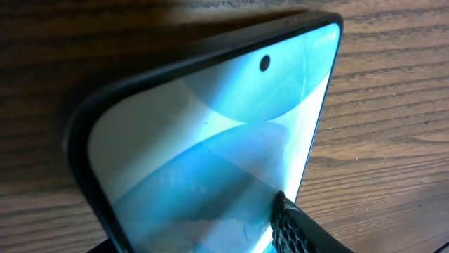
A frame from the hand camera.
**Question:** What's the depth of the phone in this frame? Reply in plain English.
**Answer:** 5.8 cm from the camera.

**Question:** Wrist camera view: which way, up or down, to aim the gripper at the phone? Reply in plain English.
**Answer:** Nudge it up.

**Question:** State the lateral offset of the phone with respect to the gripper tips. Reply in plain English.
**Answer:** Something like 0.8 cm left.

